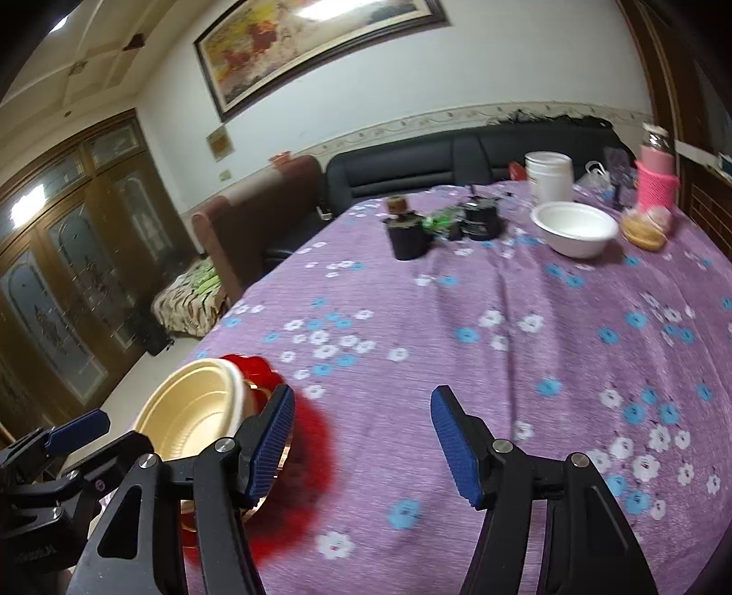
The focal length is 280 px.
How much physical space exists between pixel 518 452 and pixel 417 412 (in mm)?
145

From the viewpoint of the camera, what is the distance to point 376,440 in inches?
7.97

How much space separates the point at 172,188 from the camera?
2.46 meters

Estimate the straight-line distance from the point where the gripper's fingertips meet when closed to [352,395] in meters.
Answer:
0.12

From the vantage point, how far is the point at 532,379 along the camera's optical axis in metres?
0.19

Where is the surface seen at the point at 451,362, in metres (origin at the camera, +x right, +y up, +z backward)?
(0.080, -0.041, -0.238)

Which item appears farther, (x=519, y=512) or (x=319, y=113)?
(x=319, y=113)

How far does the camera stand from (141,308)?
7.529 feet

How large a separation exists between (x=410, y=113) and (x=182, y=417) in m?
1.77

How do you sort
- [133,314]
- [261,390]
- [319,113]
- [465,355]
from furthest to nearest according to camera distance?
1. [133,314]
2. [319,113]
3. [465,355]
4. [261,390]

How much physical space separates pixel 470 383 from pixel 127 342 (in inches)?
126.19

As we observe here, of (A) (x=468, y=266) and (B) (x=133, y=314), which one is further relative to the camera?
(B) (x=133, y=314)

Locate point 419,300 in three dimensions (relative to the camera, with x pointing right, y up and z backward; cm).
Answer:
(6.7, 1.7, -32.1)

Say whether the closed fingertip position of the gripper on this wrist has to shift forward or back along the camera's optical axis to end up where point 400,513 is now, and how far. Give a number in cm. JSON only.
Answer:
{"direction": "forward", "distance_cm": 2.0}

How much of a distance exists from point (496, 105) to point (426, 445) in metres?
1.70

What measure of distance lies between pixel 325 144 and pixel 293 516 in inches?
79.18

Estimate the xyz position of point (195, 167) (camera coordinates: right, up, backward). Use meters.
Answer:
(-1.685, 1.509, -2.192)

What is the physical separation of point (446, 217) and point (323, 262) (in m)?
0.23

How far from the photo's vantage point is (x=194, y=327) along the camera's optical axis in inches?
73.48

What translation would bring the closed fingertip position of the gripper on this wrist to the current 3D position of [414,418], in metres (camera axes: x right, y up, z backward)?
(0.040, -0.044, -0.078)

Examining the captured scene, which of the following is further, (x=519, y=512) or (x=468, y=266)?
(x=468, y=266)

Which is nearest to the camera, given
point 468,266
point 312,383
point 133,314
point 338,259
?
point 312,383

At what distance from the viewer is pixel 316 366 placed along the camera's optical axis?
28.8 cm

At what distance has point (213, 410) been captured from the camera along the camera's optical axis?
0.24 metres

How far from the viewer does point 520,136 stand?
1.01 metres

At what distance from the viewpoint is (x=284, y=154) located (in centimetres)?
157.0

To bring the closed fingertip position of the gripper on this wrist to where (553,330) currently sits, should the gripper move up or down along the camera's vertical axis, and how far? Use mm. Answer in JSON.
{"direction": "up", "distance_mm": 23}
